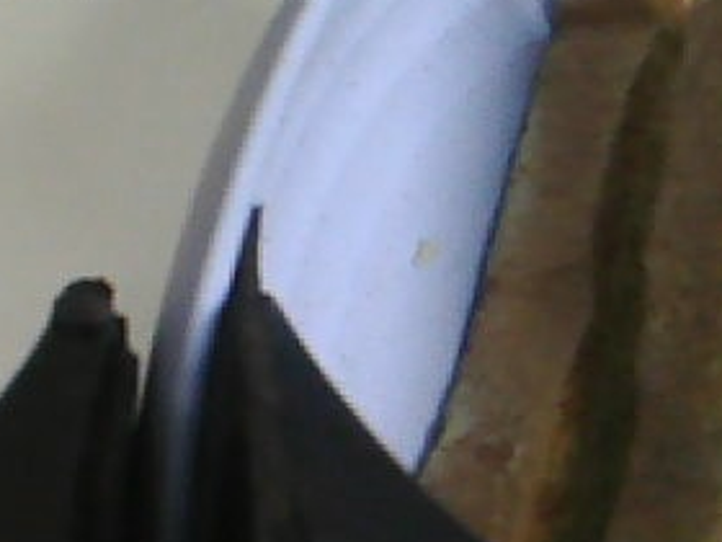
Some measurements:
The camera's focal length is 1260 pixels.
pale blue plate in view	Yes.
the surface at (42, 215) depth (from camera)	296 mm.
